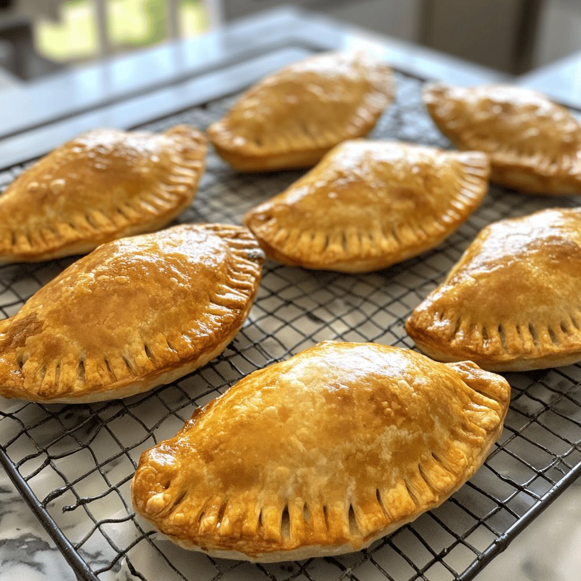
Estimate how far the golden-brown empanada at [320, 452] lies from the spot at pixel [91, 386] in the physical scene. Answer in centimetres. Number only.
10.3

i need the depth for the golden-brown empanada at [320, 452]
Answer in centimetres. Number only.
37.4

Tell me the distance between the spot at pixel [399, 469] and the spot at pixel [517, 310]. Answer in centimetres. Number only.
10.4

